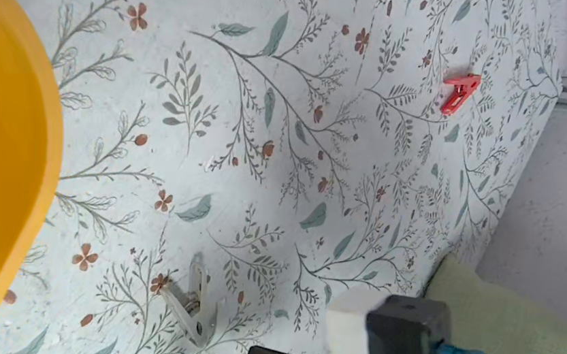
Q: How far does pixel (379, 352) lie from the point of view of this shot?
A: 8.3 inches
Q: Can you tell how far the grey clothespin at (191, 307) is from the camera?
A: 11.6 inches
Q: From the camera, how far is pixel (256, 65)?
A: 11.4 inches
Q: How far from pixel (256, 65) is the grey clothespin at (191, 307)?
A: 5.9 inches
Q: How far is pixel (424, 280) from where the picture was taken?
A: 24.1 inches
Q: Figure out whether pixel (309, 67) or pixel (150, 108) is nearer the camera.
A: pixel (150, 108)
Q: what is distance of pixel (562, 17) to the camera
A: 28.1 inches
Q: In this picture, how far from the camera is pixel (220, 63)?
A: 10.4 inches
